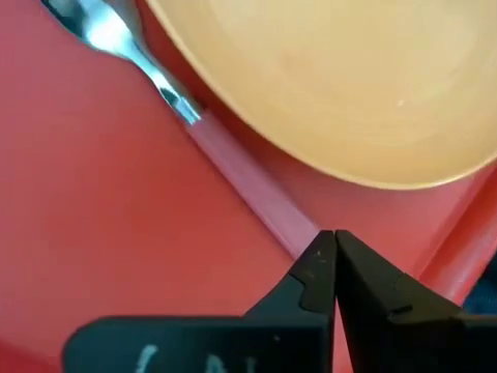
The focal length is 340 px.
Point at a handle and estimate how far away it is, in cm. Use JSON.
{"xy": [289, 224], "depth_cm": 17.0}
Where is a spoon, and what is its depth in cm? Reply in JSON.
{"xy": [112, 34], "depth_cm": 12.1}
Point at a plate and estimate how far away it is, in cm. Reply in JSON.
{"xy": [395, 88], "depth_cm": 16.4}
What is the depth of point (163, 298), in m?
0.15
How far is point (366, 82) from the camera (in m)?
0.16
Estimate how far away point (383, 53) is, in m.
0.16
